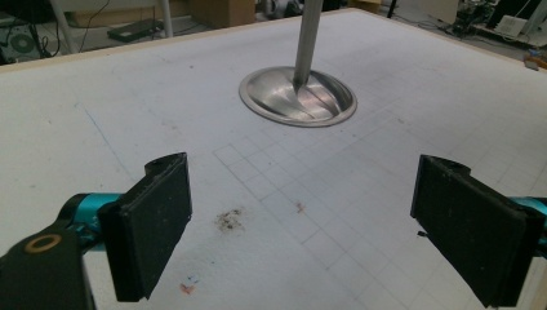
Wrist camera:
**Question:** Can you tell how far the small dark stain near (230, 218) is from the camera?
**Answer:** The camera is 8 inches from the small dark stain near (230, 218).

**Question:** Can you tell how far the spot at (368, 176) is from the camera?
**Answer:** The camera is 10 inches from the spot at (368, 176).

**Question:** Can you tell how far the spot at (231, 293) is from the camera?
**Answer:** The camera is 7 inches from the spot at (231, 293).

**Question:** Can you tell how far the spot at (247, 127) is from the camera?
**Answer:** The camera is 12 inches from the spot at (247, 127).

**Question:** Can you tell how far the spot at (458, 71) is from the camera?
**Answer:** The camera is 18 inches from the spot at (458, 71).

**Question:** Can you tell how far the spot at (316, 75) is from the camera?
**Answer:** The camera is 15 inches from the spot at (316, 75).

